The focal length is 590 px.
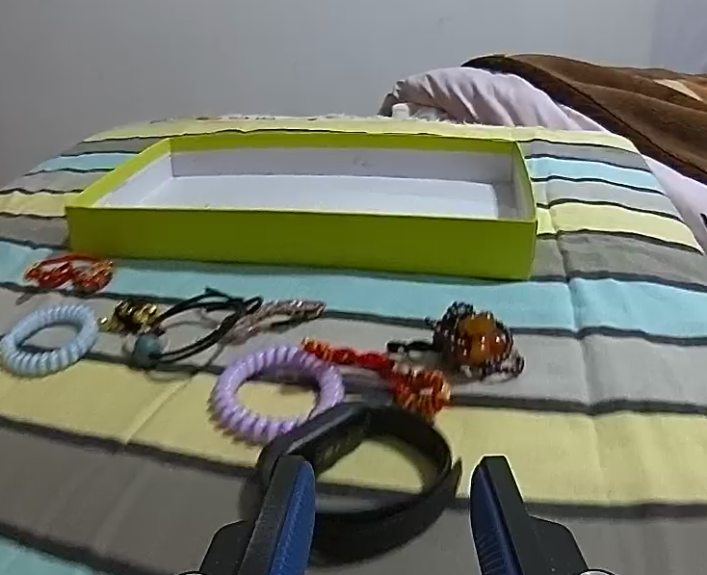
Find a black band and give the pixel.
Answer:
(383, 484)

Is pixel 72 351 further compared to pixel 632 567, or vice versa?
pixel 72 351

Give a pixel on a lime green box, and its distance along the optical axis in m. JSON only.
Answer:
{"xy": [295, 238], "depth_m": 0.316}

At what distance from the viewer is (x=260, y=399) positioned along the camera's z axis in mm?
232

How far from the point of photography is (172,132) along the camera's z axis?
60.6cm

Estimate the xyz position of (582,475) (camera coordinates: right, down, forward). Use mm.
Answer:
(79, 65, 187)

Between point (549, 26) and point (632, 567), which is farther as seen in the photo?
point (549, 26)

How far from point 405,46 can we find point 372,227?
134.7 cm

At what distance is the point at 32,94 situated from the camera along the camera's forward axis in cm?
125.8

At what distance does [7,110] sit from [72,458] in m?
1.394

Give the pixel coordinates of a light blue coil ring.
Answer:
[47, 340]

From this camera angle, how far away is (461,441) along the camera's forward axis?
20.8 cm

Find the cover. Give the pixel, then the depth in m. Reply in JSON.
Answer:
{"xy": [634, 353], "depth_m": 0.244}

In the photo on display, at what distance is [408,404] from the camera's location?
222 millimetres

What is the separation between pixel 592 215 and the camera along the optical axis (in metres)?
0.366

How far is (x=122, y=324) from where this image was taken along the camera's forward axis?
0.280m

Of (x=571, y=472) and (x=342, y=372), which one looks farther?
(x=342, y=372)

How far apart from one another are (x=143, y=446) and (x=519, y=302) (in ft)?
0.619

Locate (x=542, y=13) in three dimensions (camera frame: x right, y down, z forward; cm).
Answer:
(54.3, -81.6, 155.2)

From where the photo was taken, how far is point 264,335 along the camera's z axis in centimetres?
27.3

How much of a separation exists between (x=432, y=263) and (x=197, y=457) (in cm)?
16.2

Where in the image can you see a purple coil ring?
(278,393)
